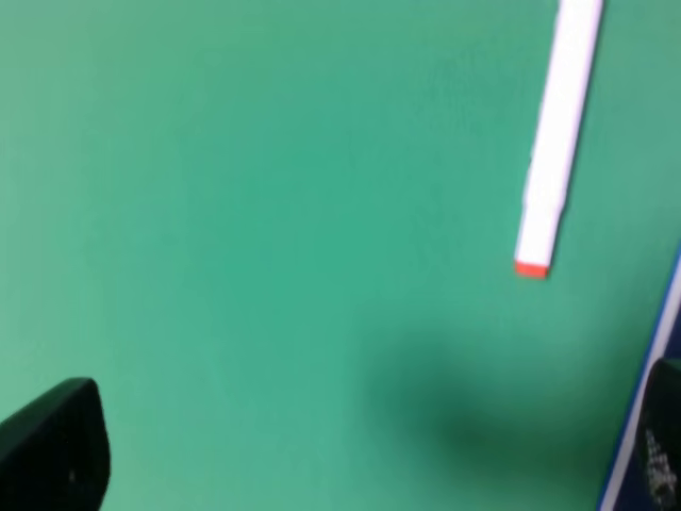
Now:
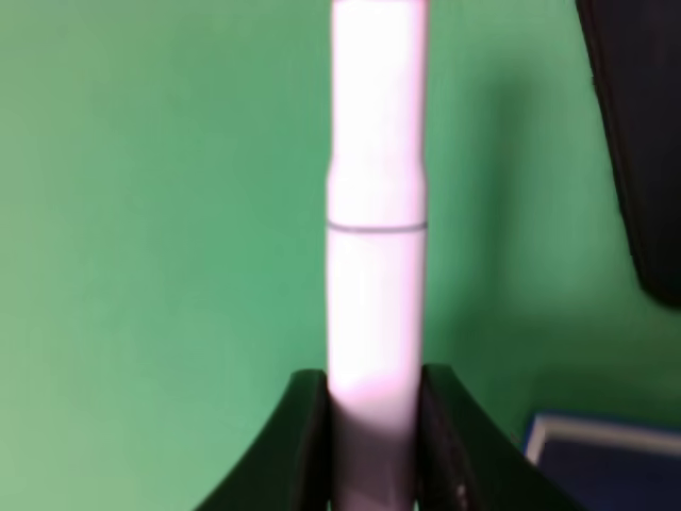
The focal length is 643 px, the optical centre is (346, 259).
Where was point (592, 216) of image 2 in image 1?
out of view
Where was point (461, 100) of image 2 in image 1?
out of view
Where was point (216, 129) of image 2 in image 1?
out of view
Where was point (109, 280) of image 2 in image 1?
[384, 80]
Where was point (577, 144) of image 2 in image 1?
out of view
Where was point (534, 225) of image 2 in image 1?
out of view
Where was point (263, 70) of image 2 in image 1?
out of view
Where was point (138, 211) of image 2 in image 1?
[417, 26]
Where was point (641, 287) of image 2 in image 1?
out of view
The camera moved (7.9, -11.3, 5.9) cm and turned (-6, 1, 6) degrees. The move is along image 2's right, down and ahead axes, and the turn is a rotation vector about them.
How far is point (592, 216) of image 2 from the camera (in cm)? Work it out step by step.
In image 1: out of view, so can't triangulate
Estimated depth ≈ 19.9 cm
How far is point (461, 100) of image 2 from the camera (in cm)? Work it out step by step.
In image 1: out of view, so can't triangulate
Estimated depth ≈ 19.1 cm
